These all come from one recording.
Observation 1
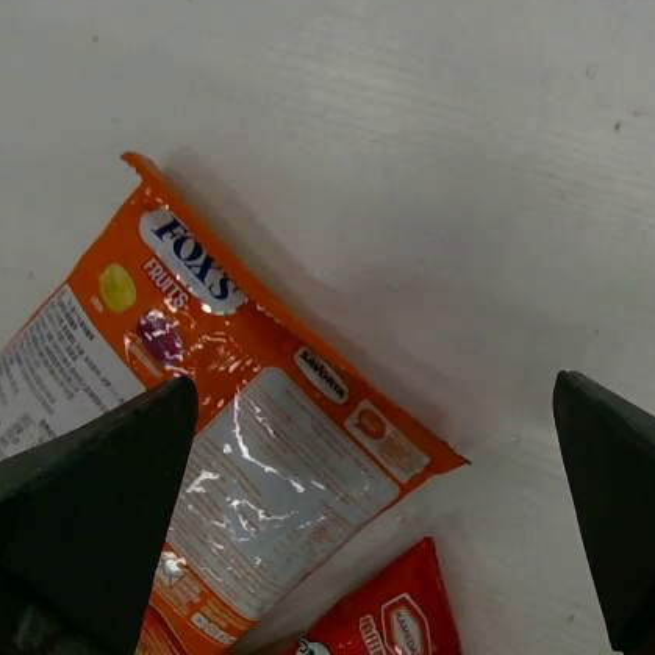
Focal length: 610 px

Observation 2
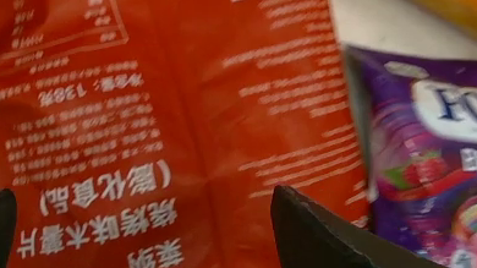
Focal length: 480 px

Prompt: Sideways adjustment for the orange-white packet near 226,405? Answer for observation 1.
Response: Left: 0.048 metres.

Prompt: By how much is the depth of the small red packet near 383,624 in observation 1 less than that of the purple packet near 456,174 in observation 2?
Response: 0.031 metres.

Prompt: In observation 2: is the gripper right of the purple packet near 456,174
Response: Nope.

